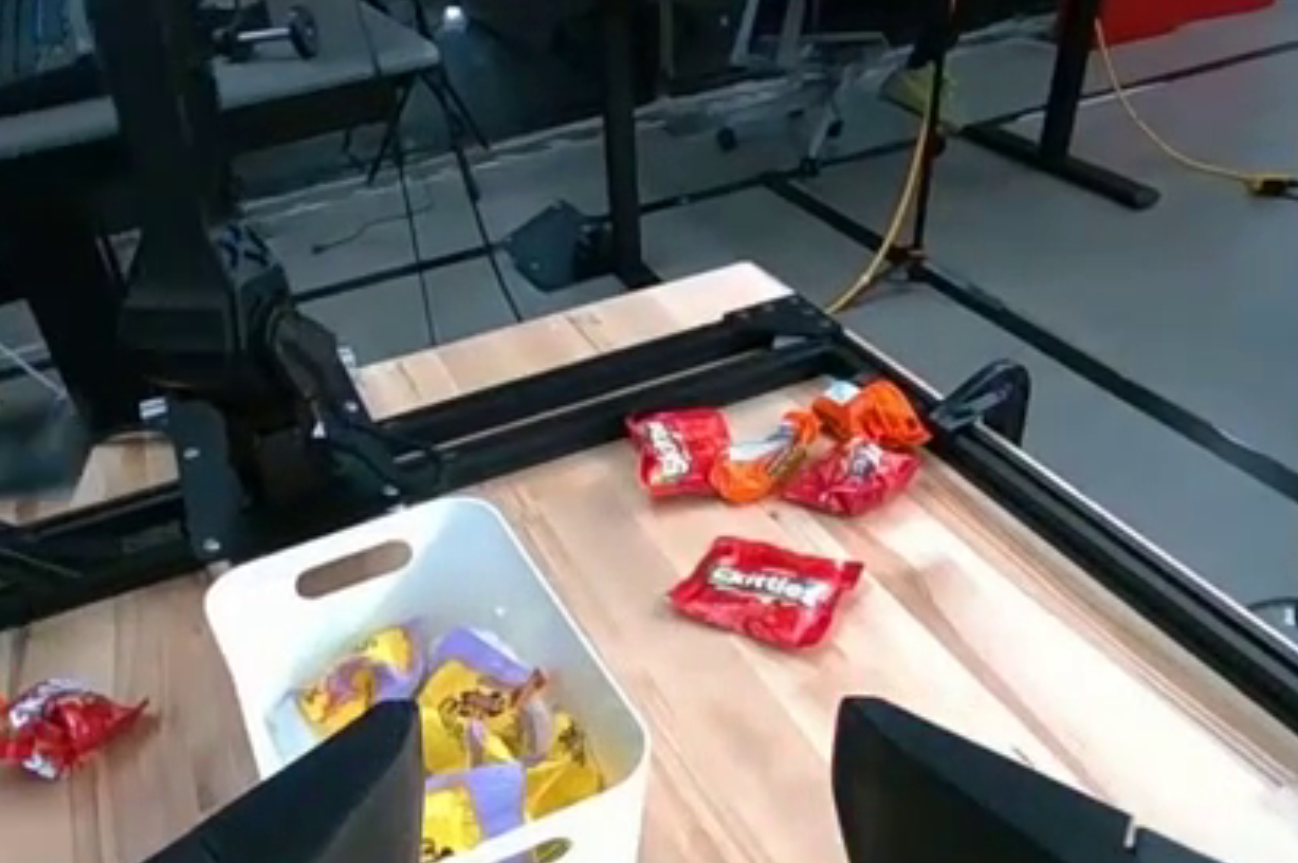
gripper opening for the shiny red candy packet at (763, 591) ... 7.6 centimetres
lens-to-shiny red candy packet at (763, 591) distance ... 52.8 centimetres
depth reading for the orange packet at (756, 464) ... 60.3 centimetres
